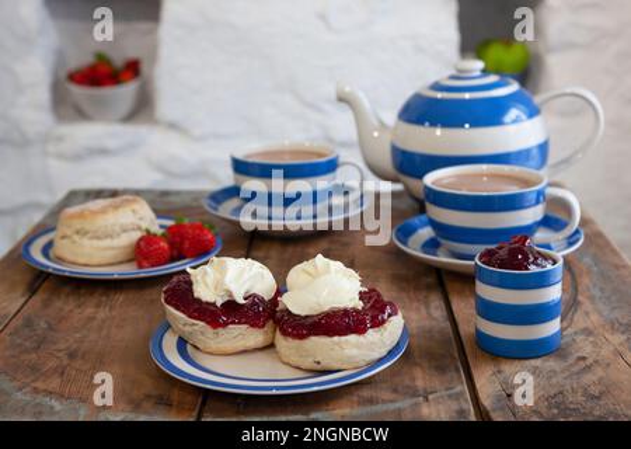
How wide is the scone near [333, 319], so I know how far to open the claw? Reply in plain English. -> The true width of the scone near [333, 319] is 0.084 m.
how long the teacup of tea near [491, 206] is? Reply in plain English. -> From one end to the other, the teacup of tea near [491, 206] is roughly 0.125 m.
How far does the blue and white striped teapot extend at its longest? Reply in plain English. -> In the real world, the longest dimension of the blue and white striped teapot is about 0.221 m.
Give me the width of the bowl of strawberries near [105, 87], please. Reply in plain English. -> The real width of the bowl of strawberries near [105, 87] is roughly 0.095 m.
how far away is the bowl of strawberries near [105, 87] from the camera in this shot
Reply in plain English. -> From the viewpoint of this photo, the bowl of strawberries near [105, 87] is 1.881 m away.
